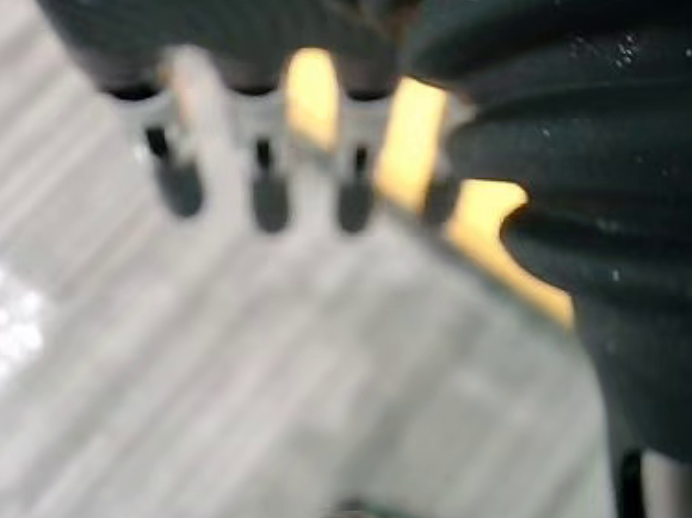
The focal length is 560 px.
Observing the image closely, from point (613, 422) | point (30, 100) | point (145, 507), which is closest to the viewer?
point (613, 422)

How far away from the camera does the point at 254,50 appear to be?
95 millimetres

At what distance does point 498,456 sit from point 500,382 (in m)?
0.074

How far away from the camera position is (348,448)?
21.12 inches

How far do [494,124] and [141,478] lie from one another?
0.548 metres

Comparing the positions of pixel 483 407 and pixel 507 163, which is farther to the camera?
pixel 483 407

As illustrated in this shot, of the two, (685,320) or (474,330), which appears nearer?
(685,320)

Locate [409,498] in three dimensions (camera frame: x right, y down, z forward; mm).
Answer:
(62, 232, 521)

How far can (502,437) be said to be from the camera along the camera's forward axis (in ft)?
1.800

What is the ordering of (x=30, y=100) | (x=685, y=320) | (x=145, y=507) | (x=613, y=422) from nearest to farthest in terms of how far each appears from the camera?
(x=685, y=320) → (x=613, y=422) → (x=145, y=507) → (x=30, y=100)

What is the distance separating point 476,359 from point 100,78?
52.2 cm

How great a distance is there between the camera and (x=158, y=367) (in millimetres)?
558

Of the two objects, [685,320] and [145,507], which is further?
[145,507]

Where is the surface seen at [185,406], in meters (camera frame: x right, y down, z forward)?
(-0.166, 0.151, 0.544)

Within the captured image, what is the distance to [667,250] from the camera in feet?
0.212

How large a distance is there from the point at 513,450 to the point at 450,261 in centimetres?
20.5

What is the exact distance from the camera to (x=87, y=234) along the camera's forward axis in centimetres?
61.4

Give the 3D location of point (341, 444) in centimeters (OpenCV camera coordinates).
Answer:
(-0.5, 18.6, 53.7)

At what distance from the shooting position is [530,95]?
6.8cm

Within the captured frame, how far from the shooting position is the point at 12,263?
0.597 metres

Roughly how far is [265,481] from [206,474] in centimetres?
6.0

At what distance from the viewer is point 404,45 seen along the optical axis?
76mm

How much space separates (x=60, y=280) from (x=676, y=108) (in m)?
0.640
